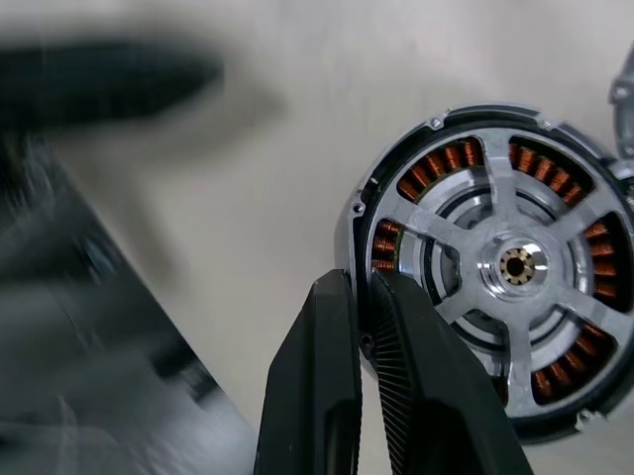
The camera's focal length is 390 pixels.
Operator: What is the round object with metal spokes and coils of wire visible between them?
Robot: It appears to be an electric motor.
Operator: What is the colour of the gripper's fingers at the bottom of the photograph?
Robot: The gripper's fingers are black.
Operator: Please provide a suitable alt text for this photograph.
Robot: A black gripper is positioned at the edge of a round, spoked mechanical component on a pale surface.
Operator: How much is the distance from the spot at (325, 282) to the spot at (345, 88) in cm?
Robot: 11.5cm
